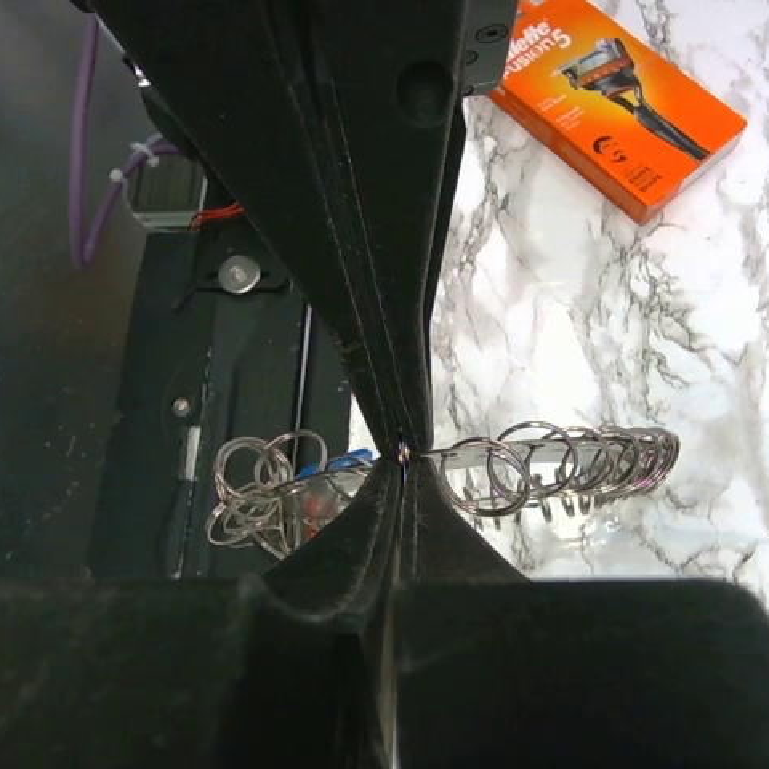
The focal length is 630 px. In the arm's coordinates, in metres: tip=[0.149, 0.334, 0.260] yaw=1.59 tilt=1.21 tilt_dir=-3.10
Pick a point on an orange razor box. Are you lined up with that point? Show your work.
Orange razor box: at (636, 127)
Going straight down, the gripper lands at: (406, 471)
Error right in the image ≈ 0.142 m
Error up in the image ≈ 0.285 m
Image right, in the arm's axes = (cos(yaw), sin(yaw)) = (cos(1.59), sin(1.59)) = (-0.019, 1.000)
Image up, in the arm's axes = (-sin(yaw), cos(yaw)) = (-1.000, -0.019)
Move = error right × image right + error up × image up = 0.142 × (-0.019, 1.000) + 0.285 × (-1.000, -0.019) = (-0.288, 0.137) m
New position = tip + move = (0.149, 0.334) + (-0.288, 0.137) = (-0.139, 0.471) m
Length of the move = √((-0.288)² + 0.137²) = 0.319 m
Lined up (within 0.02 m)? 0.319 ≥ 0.02, so no
